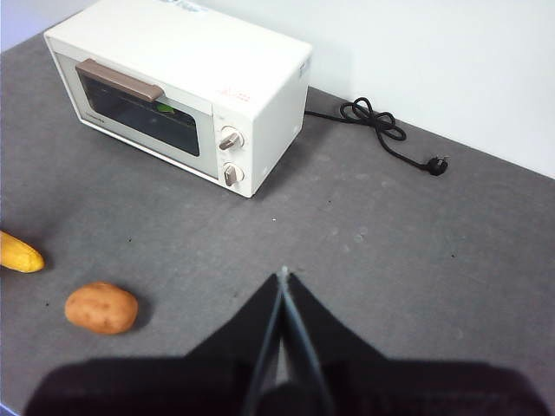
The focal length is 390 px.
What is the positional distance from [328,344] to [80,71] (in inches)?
24.58

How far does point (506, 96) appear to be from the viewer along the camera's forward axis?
726 mm

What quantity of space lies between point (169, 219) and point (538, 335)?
0.599m

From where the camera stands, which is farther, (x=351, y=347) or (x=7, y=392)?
(x=7, y=392)

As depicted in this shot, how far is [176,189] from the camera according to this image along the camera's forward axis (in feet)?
2.251

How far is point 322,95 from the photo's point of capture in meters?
0.887

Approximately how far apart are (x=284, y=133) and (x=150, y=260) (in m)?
0.302

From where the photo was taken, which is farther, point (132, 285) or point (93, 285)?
point (132, 285)

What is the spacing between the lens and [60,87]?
811 mm

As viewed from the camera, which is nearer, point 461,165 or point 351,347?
point 351,347

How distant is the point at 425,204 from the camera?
0.724 m

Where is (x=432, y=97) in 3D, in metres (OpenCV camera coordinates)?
(0.298, -0.221, 0.791)

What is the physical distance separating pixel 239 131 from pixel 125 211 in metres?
0.252

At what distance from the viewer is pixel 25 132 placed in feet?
2.387

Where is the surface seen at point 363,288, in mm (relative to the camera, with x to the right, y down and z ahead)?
(123, 127, 609)

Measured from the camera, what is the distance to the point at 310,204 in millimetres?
696

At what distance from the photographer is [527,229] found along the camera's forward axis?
0.711 m
